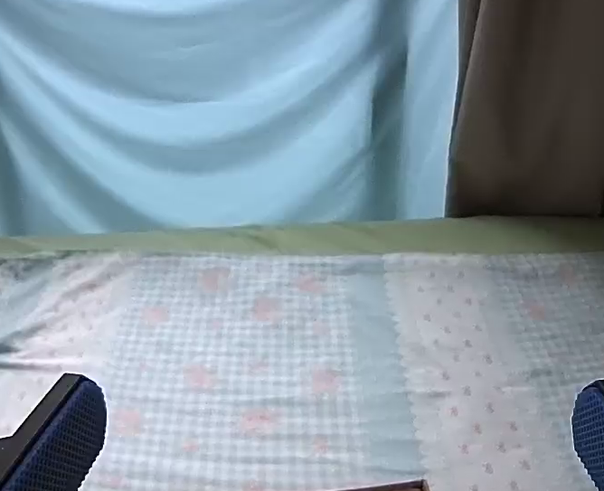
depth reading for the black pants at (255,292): Not in frame.
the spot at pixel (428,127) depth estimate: 46.3 in.
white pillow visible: No.
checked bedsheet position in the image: (306,339)
